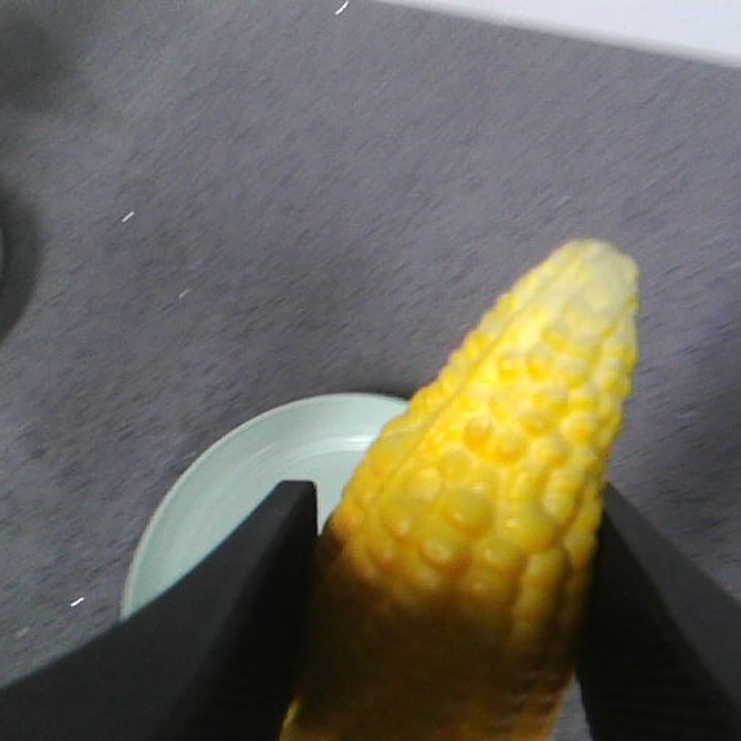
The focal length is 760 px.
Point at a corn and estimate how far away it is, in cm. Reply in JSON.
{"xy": [456, 547], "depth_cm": 9.2}
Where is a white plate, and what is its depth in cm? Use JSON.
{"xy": [315, 439], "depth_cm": 39.8}
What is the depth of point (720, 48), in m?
0.495
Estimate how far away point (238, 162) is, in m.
0.520
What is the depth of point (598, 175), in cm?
46.6
